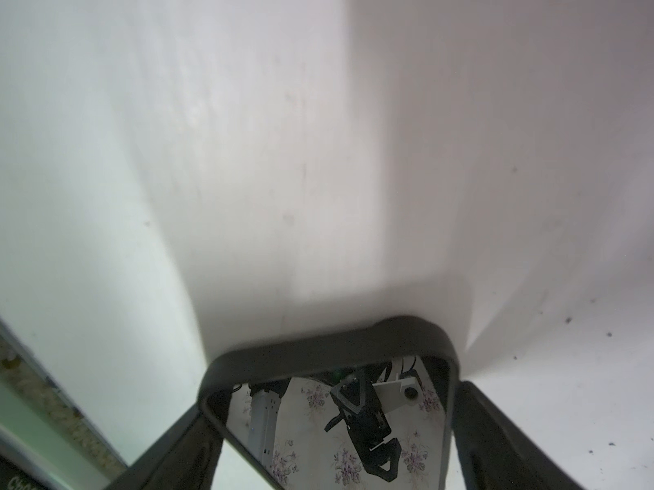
Which is farther away in this picture, the surface at column 127, row 319 or the surface at column 465, row 134?
Answer: That would be the surface at column 127, row 319.
From where this photo was taken, how far away is the surface at column 623, row 268 in centimeters?
Answer: About 6.6 cm from the camera.
Let me check the distance from the surface at column 127, row 319 to the surface at column 465, row 134. In centimeters, please.
Answer: The distance is about 9.3 cm.
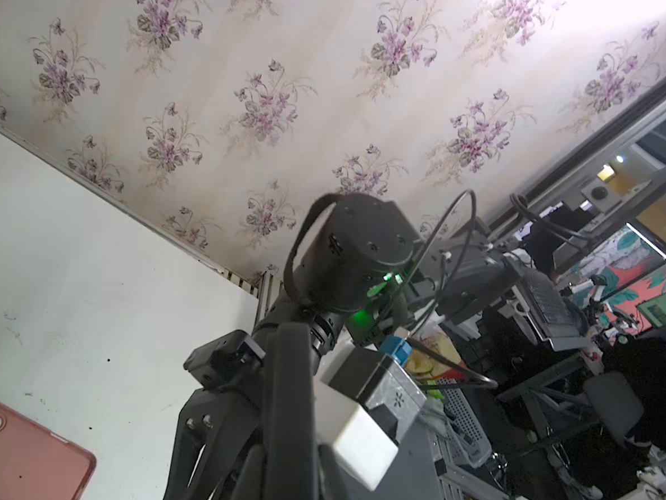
Which is farther away in this picture, the surface at column 367, row 266 or the surface at column 109, row 490?
Answer: That would be the surface at column 109, row 490.
From where this photo was taken, how far away is the surface at column 236, row 398 in centimeters?
Answer: About 20.1 cm from the camera.
Let me check the distance from the surface at column 367, row 266 to the surface at column 356, row 156. In centimeters, please.
Answer: The distance is about 54.7 cm.
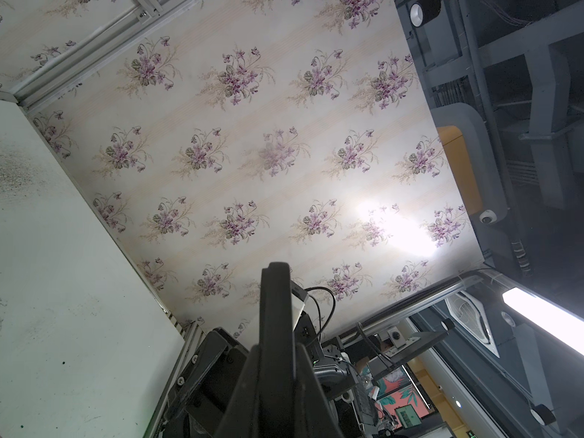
Which is farther away in this picture, the surface at column 542, row 153 or the surface at column 228, row 49?
Answer: That would be the surface at column 542, row 153.
From where this photo was taken, how far away is the surface at column 99, row 108 in centimeters?
Answer: About 62.4 cm from the camera.
Let me check the distance from the surface at column 245, row 242 to the surface at column 99, row 108. In centimeters, please.
Answer: The distance is about 52.6 cm.
